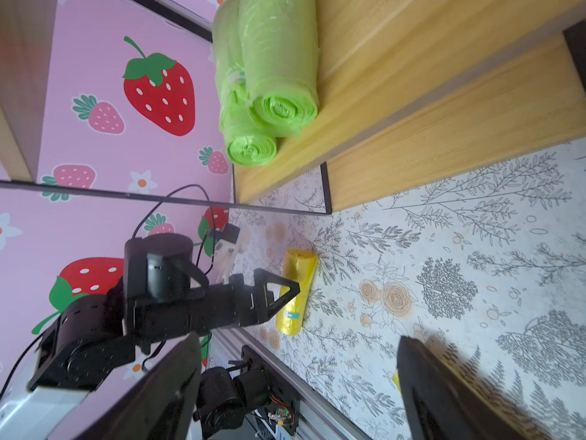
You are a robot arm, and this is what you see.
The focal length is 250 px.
Question: In the camera image, which side of the green roll at (x=277, y=23) is the hand on: right or left?
Answer: right

Question: What vertical direction in the picture is the yellow plastic roll at (x=301, y=260) from the green roll at (x=277, y=23), up or down?
Answer: down

Question: The green roll at (x=277, y=23) is where the yellow plastic roll at (x=301, y=260) needs to go. Does it have to move closer to the camera or farther from the camera?
Answer: closer

